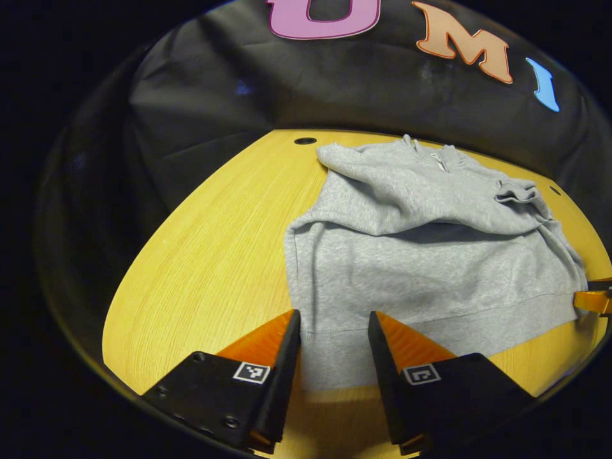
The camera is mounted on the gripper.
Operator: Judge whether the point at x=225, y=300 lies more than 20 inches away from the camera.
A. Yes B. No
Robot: B
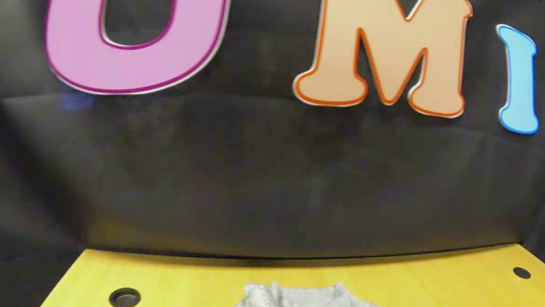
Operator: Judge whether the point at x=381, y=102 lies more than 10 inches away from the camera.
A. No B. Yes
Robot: B
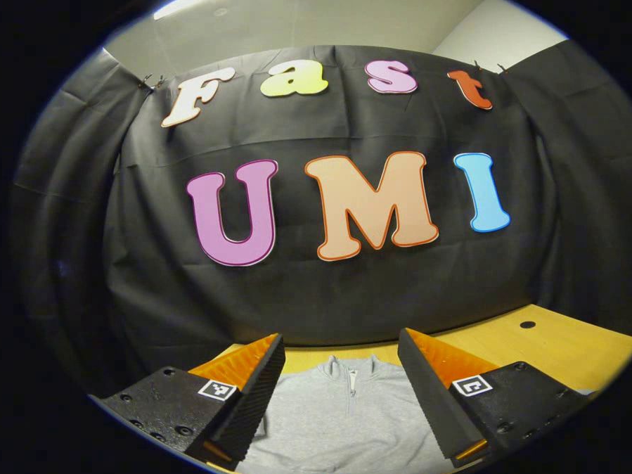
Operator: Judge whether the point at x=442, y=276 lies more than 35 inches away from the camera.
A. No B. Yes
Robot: A
